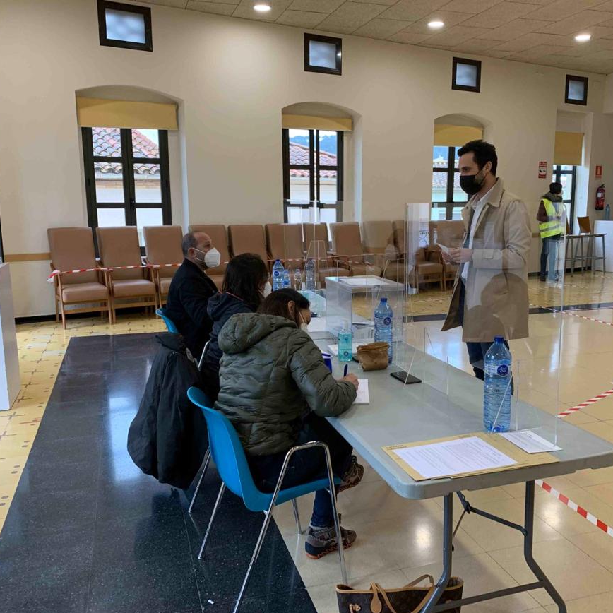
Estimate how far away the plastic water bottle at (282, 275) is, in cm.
484.4
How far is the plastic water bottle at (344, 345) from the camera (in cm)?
288.5
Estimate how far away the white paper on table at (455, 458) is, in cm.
175.7
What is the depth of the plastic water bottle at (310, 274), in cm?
453.1
